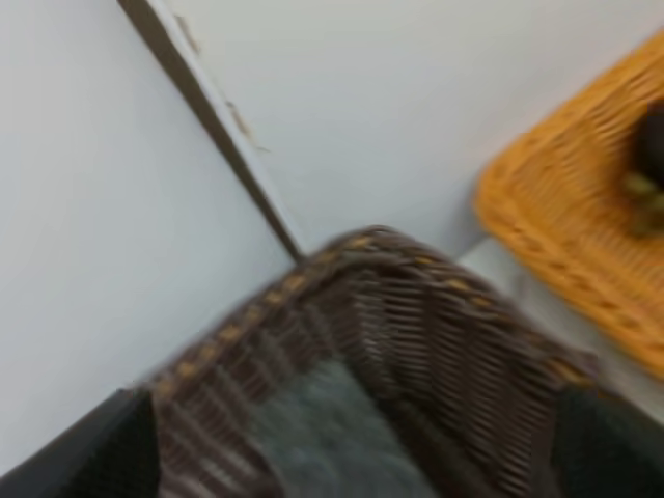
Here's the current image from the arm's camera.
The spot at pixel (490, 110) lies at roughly 33 cm from the camera.
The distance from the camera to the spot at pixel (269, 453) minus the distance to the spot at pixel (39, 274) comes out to 5 cm.
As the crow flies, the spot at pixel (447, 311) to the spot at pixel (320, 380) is 8 cm.
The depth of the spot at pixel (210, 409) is 28 cm.
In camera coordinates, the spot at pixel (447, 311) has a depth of 26 cm.
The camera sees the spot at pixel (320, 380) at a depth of 31 cm.
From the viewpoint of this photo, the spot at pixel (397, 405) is 32 cm away.
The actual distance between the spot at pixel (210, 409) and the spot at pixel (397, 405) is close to 10 cm.
